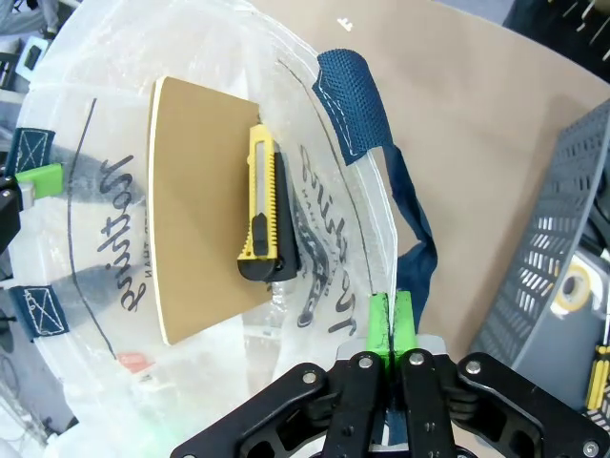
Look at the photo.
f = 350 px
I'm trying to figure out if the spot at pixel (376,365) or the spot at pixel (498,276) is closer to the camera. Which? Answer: the spot at pixel (376,365)
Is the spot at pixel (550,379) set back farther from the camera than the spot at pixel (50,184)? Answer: yep
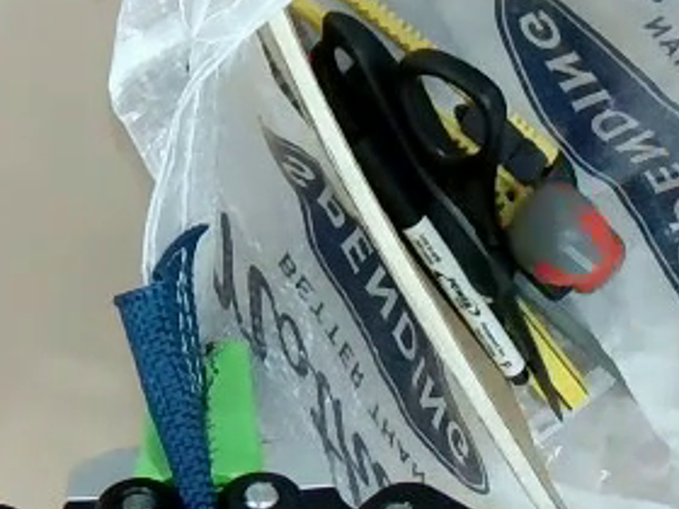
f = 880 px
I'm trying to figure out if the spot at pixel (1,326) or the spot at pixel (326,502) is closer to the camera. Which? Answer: the spot at pixel (326,502)
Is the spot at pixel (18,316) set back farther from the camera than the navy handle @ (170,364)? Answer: yep
